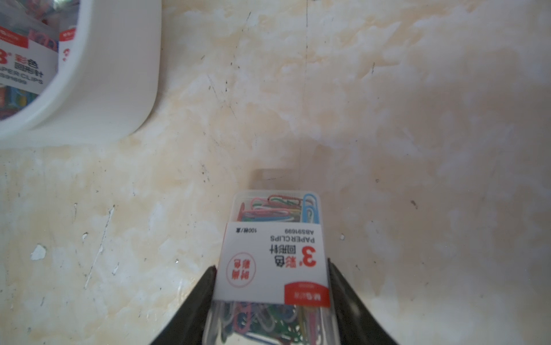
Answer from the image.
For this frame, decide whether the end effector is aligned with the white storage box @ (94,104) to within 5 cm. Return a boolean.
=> False
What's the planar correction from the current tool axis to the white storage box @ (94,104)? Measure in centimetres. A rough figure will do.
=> 9 to the left, 7 up
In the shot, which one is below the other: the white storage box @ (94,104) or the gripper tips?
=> The gripper tips
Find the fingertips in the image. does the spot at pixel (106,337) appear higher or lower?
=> Lower
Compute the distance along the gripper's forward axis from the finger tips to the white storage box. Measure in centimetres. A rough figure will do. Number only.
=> 4
